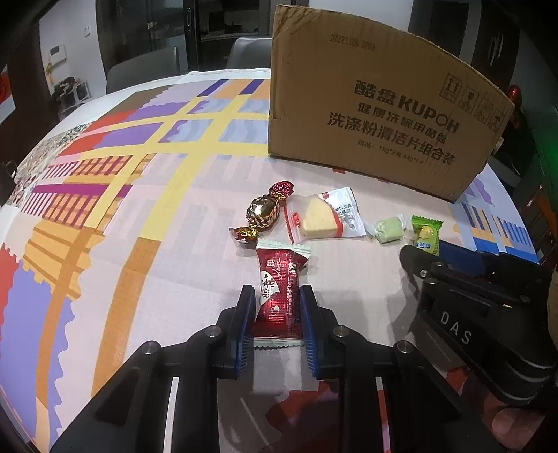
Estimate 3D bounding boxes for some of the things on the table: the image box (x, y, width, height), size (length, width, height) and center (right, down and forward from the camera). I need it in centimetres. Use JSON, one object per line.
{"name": "gold wrapped candy", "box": [229, 181, 65, 62], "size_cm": [6.0, 1.9, 1.9], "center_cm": [-0.9, -1.0, 15.5]}

